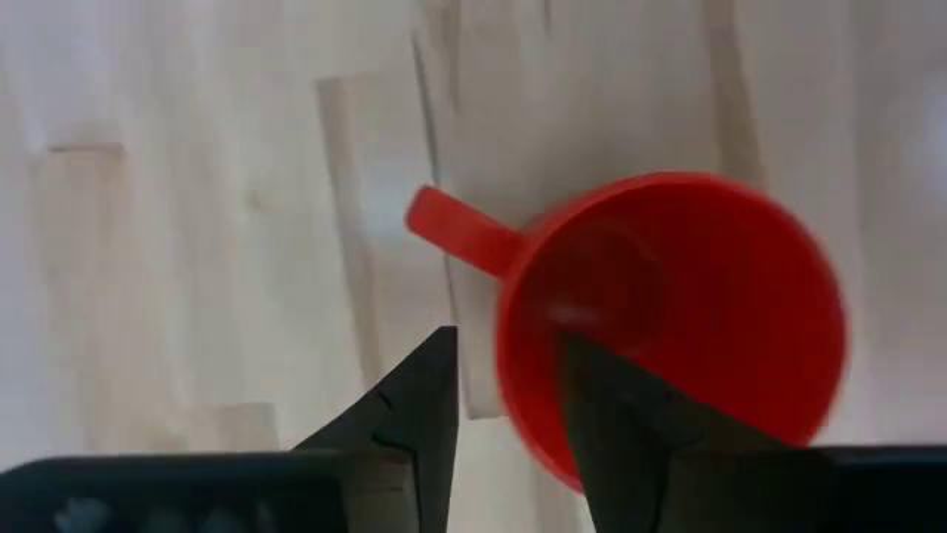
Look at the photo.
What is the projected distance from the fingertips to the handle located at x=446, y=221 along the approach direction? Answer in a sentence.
Along the tool axis, the handle located at x=446, y=221 sits beyond the tool tip by 1.2 inches.

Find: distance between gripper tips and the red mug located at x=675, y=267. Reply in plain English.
Straight-line range from the fingertips to the red mug located at x=675, y=267: 3.6 inches.

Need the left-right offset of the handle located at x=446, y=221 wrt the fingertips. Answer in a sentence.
Measured left/right from the fingertips, the handle located at x=446, y=221 sits 0.7 inches to the left.

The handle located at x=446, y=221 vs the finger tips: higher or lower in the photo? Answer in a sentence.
The handle located at x=446, y=221 is higher in the photo.

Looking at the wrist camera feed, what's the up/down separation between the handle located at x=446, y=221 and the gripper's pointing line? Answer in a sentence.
The gripper's vertical error to the handle located at x=446, y=221, expressed in its own frame, is 0.8 inches up.

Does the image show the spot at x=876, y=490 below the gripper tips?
Yes.

